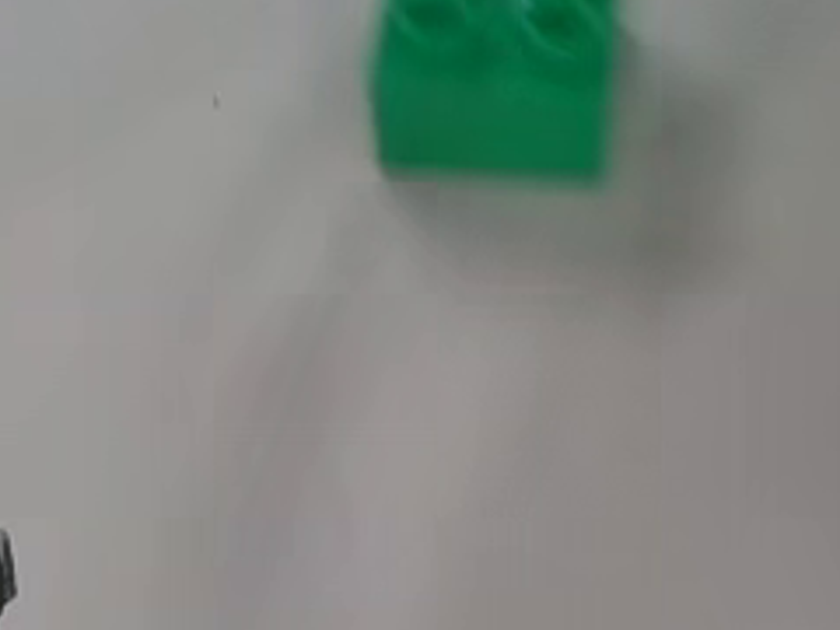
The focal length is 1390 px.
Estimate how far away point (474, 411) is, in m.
0.181
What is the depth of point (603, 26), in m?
0.173
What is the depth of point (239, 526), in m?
0.177
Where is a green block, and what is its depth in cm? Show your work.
Location: (495, 43)
Endpoints: (378, 31), (618, 51)
Size in pixels = sqrt((618 - 378)^2 + (51 - 31)^2) = 241 px
Actual size ≈ 3.1 cm
Depth = focal length * actual size / size in pixels = 1390 * 3.1 / 241 = 17.9 cm
